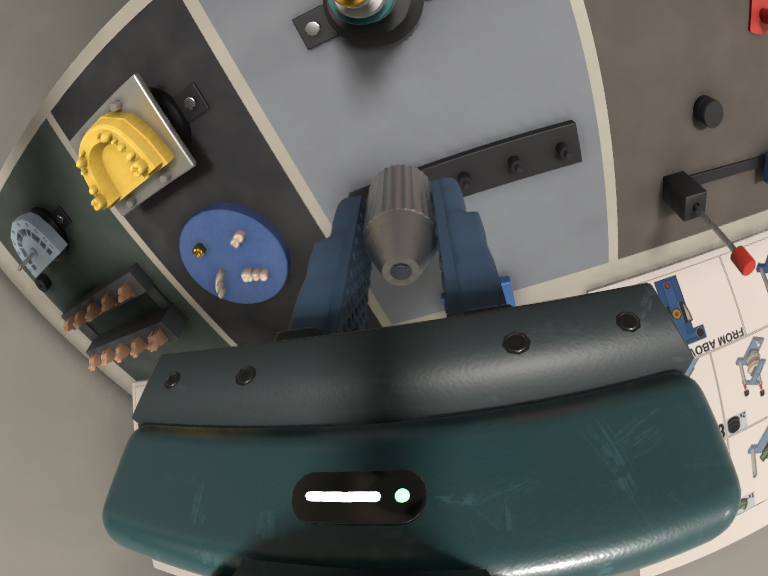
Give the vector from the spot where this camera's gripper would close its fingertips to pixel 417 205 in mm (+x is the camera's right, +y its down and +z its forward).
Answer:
(4, 4, -23)

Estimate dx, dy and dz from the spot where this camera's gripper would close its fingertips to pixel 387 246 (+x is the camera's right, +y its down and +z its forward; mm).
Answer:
(-6, 19, -32)

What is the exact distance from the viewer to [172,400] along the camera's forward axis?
0.068 m

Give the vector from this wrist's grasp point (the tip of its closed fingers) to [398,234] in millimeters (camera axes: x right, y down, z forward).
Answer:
(-2, 15, -31)

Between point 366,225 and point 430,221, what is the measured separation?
0.86 inches

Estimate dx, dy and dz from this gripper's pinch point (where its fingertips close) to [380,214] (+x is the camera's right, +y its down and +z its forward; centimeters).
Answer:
(-0.8, 0.8, -2.6)

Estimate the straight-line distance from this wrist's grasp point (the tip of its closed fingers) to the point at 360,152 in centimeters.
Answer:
12.4

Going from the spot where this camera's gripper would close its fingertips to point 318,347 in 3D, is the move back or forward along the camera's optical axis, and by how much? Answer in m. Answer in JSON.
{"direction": "back", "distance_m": 0.080}

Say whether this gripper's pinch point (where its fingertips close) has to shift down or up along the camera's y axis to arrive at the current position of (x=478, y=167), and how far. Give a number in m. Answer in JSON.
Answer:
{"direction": "up", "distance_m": 0.052}

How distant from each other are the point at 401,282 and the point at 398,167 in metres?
0.053

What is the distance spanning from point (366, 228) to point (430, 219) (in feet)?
0.072

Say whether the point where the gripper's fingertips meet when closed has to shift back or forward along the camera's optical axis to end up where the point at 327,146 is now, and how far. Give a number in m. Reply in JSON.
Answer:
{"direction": "forward", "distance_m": 0.101}

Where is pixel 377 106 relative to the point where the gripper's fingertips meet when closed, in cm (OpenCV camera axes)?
(-1.1, -8.8, 8.0)

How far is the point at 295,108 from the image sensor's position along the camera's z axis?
231 mm

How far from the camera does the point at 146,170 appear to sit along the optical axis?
199 mm

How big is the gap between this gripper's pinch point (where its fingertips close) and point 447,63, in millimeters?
129

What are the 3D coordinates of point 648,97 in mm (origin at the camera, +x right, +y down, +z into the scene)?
(194, -140, 202)

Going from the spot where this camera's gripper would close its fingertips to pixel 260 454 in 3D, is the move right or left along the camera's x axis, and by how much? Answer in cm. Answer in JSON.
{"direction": "left", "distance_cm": 2.7}

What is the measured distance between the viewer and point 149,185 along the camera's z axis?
0.757ft

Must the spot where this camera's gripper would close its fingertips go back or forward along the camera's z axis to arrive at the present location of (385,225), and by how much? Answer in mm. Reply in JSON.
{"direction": "back", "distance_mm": 29}
